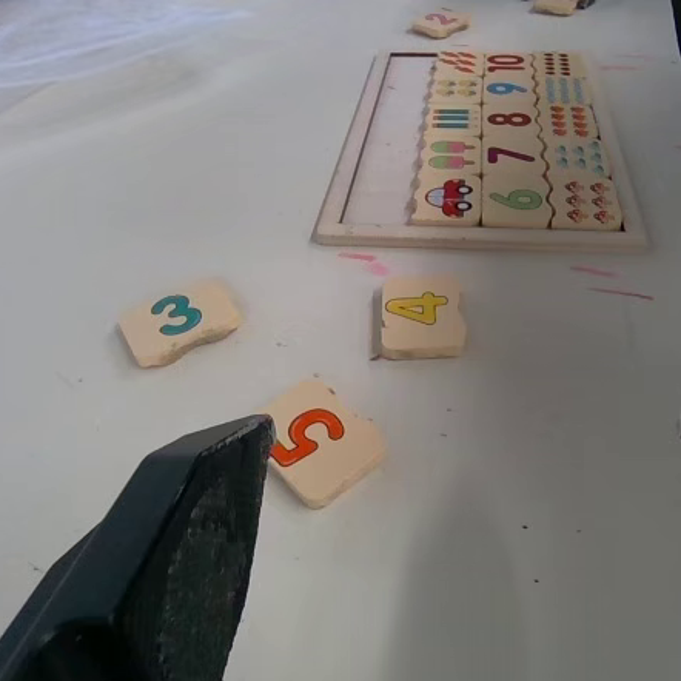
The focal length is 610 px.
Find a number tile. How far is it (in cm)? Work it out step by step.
Position in the image: (191, 316)
Edge pixels: (128, 346), (231, 297)
Size in pixels = sqrt((231 - 128)^2 + (346 - 297)^2) = 114 px
Actual size ≈ 3.8 cm
Distance from the camera = focal length * actual size / size in pixels = 610 * 3.8 / 114 = 20.3 cm
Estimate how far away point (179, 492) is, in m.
0.07
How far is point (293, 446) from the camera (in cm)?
17.0
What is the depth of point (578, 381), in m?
0.19
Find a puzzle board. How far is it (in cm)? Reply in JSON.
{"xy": [372, 201], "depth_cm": 25.6}
